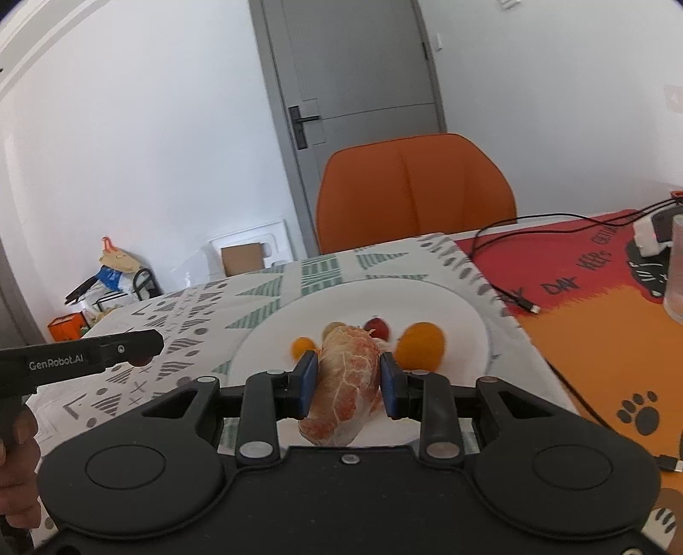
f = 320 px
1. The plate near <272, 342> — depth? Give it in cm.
28.0
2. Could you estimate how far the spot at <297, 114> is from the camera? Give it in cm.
143.3
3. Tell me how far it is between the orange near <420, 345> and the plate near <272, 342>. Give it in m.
0.135
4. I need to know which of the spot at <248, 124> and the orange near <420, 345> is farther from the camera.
spot at <248, 124>
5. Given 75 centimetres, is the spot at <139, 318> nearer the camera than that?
yes
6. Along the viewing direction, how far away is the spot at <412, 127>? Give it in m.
1.499
